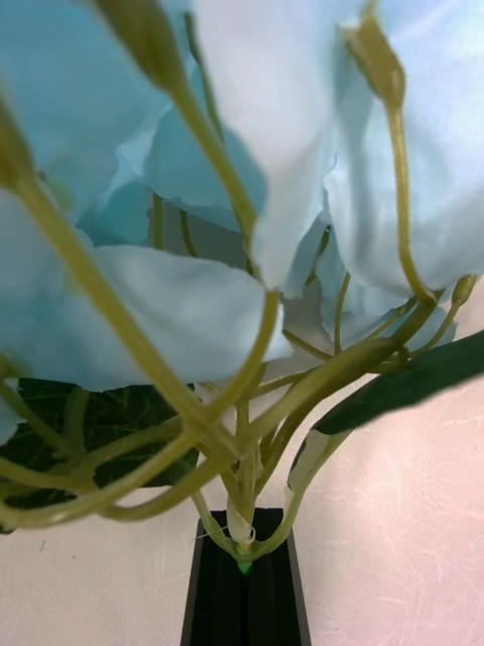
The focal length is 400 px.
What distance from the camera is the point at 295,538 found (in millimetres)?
118

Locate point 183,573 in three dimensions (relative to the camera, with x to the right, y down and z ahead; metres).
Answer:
(-0.016, 0.076, 0.119)

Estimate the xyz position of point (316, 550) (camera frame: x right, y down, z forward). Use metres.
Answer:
(0.024, 0.068, 0.119)

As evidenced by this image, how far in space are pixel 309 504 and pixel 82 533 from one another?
0.224 ft

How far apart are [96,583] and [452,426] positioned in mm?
117

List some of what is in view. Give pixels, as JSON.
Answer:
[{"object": "pale petals", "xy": [191, 323]}]

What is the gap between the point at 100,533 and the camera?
0.386 ft

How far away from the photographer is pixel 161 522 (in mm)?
117

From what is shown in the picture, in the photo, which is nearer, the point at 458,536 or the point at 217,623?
the point at 217,623

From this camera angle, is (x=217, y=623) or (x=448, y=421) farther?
(x=448, y=421)

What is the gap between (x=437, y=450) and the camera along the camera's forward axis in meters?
0.12

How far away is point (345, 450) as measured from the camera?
116 mm

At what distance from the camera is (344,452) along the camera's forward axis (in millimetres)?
116

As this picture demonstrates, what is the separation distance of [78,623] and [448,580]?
11.4cm

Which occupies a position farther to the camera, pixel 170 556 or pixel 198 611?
pixel 170 556

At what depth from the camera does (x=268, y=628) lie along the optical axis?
7.2 centimetres

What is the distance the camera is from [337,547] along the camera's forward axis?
0.389 feet
